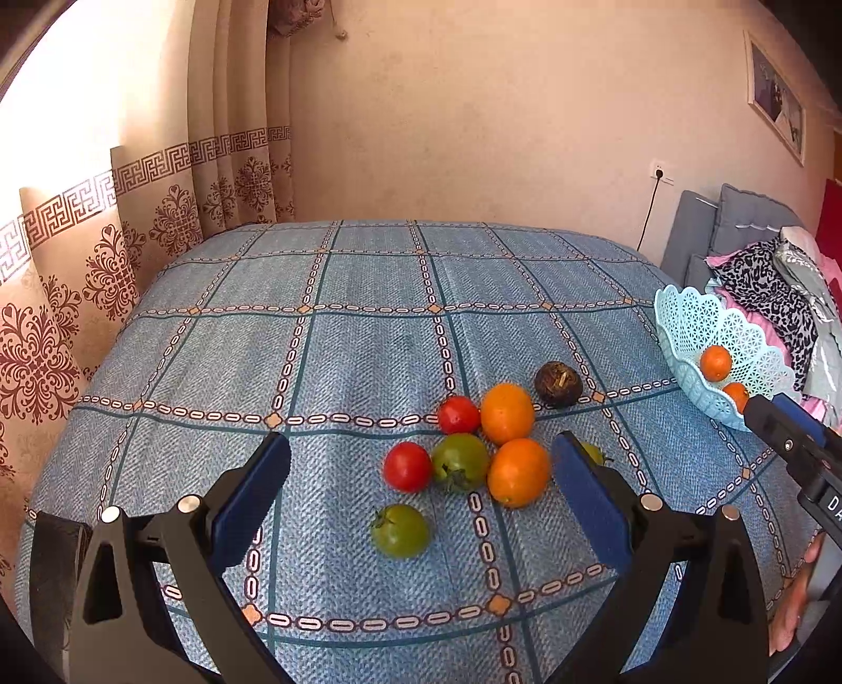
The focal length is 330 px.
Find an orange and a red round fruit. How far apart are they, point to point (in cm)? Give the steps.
Orange: pixel (507, 414), depth: about 19.2 cm
Red round fruit: pixel (408, 466), depth: about 16.5 cm
Difference in the image plane: about 6.4 cm
Depth difference = 19.2 - 16.5 = 2.7 cm
Straight-line distance = sqrt(difference in the image plane^2 + depth difference^2) = sqrt(6.4^2 + 2.7^2) = 6.9 cm
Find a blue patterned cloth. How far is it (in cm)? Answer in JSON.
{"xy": [337, 333], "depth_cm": 27.4}
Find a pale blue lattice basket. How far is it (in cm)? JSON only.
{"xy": [691, 321], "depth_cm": 29.1}
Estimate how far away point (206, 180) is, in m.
0.47
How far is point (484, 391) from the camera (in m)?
0.24
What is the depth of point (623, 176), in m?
1.02
